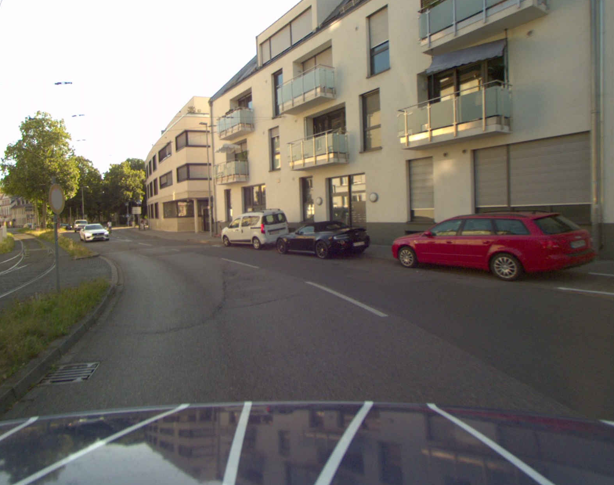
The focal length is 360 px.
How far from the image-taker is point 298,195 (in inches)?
751

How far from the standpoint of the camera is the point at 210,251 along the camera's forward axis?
1694 centimetres

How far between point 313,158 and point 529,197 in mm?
8295

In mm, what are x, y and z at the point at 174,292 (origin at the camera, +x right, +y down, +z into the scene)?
(-3129, 1160, 7914)

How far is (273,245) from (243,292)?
8333 millimetres

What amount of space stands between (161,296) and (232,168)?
15.8 meters

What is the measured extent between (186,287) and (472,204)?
9.47 m

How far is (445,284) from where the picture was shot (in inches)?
377

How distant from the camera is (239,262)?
12671 millimetres

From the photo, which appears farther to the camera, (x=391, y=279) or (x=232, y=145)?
(x=232, y=145)

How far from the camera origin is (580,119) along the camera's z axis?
10.3m

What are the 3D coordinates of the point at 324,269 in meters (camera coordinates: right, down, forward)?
(0.41, 0.87, 11.83)

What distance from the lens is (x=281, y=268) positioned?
11923mm

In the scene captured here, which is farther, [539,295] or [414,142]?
[414,142]

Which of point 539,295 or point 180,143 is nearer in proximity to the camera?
point 539,295

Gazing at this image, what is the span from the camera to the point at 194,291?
798 centimetres

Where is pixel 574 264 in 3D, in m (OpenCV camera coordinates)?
(5.08, 0.40, 8.02)

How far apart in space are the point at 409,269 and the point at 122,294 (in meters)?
7.62

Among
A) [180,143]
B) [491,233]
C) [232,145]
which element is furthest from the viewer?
[180,143]

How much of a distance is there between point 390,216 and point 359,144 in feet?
11.4

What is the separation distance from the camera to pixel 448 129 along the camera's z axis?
464 inches

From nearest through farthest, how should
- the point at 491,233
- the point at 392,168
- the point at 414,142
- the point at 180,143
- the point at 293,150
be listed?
the point at 491,233 → the point at 414,142 → the point at 392,168 → the point at 293,150 → the point at 180,143

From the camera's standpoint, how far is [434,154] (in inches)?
519
